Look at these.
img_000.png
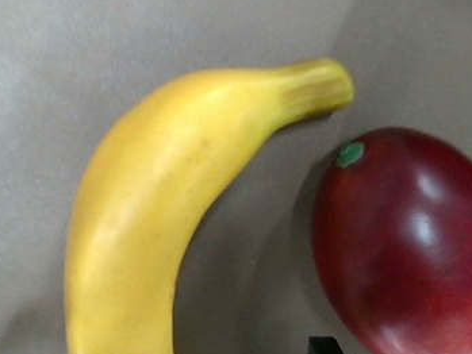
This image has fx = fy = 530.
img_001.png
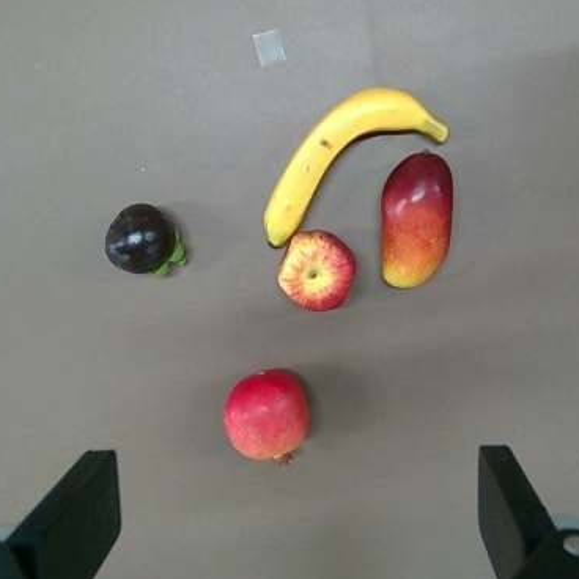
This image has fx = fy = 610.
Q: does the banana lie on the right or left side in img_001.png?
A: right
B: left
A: A
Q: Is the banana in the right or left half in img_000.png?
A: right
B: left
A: B
